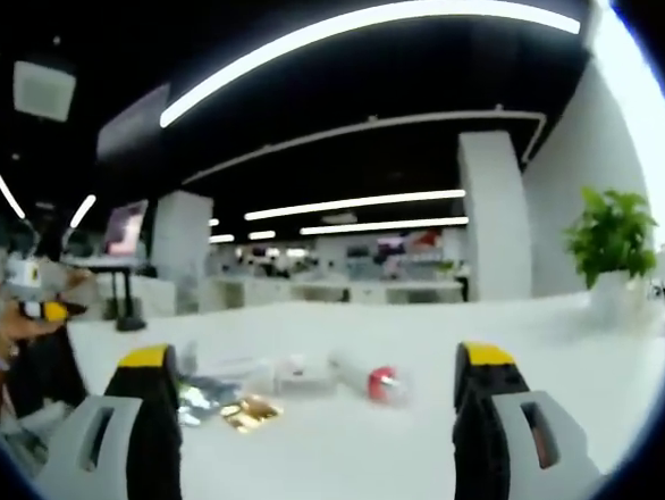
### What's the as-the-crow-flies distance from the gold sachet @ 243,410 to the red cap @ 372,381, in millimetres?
about 172 millimetres

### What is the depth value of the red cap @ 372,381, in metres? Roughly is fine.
about 0.28 metres

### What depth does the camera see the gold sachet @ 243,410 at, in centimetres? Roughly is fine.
about 24 centimetres

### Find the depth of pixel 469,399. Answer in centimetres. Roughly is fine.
about 6 centimetres

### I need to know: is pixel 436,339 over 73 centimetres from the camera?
no

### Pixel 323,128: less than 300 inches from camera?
yes

